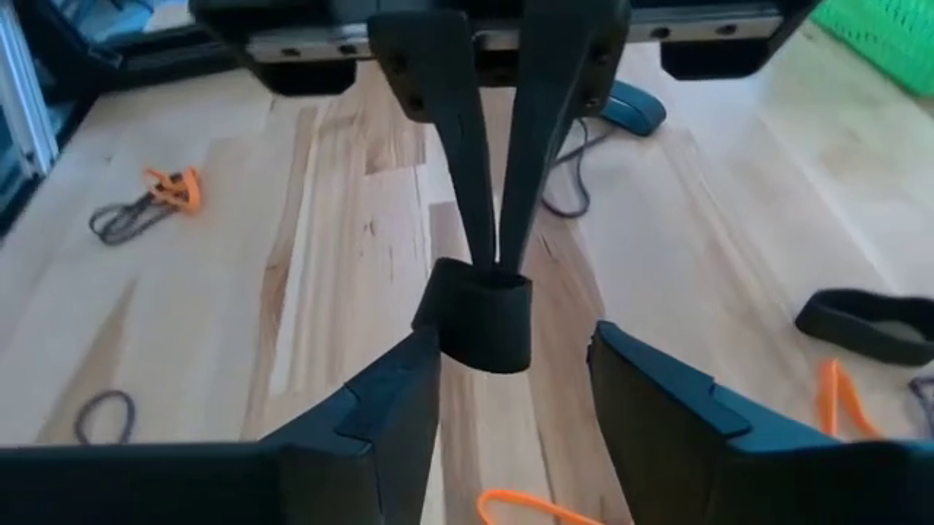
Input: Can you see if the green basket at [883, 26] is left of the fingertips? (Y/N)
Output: N
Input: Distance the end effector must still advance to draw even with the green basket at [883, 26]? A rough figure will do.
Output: 24 centimetres
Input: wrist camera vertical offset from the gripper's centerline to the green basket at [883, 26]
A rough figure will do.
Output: up by 9 centimetres
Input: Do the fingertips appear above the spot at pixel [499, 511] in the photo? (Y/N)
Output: Y
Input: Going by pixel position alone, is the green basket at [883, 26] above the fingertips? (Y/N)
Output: Y
